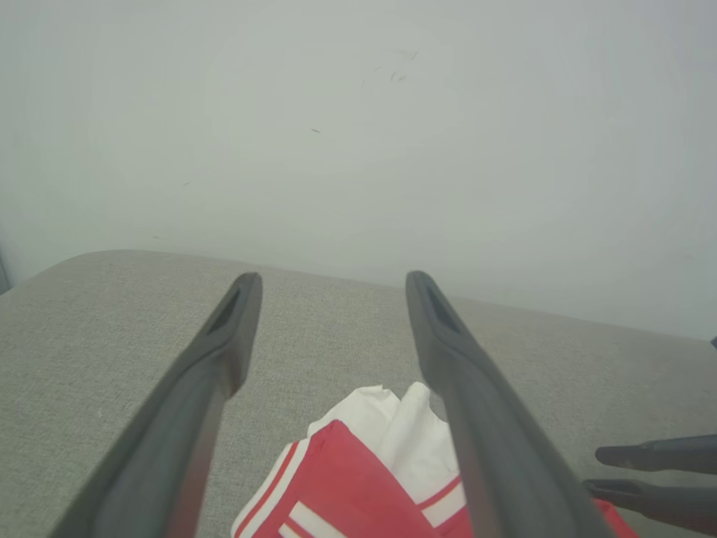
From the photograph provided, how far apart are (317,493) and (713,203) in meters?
0.736

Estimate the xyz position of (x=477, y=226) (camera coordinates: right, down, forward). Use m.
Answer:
(0.194, -0.071, 0.601)

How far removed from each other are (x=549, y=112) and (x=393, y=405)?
1.570ft

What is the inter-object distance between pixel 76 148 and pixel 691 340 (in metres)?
0.973

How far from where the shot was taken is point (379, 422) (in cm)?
26.7

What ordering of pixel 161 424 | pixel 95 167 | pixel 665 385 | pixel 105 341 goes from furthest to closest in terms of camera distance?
pixel 95 167 → pixel 665 385 → pixel 105 341 → pixel 161 424

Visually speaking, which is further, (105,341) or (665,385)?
(665,385)

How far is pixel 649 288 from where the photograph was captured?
2.106 feet

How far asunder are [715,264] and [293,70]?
0.770 meters

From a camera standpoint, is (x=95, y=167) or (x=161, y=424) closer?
(x=161, y=424)

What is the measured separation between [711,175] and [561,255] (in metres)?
0.250

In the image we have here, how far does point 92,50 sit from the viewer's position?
1.657 feet

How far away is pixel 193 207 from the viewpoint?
611mm

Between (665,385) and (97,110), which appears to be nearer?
(665,385)

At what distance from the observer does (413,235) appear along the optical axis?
2.014 feet

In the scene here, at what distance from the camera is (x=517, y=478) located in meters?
0.056

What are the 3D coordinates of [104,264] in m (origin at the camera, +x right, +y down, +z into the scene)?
(-0.310, -0.005, 0.429)

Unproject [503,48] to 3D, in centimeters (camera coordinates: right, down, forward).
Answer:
(19.8, -30.2, 48.8)

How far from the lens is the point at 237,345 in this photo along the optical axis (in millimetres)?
79

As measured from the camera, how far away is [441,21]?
1.564 feet

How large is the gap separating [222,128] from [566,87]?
51.0 centimetres

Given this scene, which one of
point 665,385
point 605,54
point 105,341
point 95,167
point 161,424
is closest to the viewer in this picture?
point 161,424

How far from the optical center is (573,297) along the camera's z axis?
25.79 inches
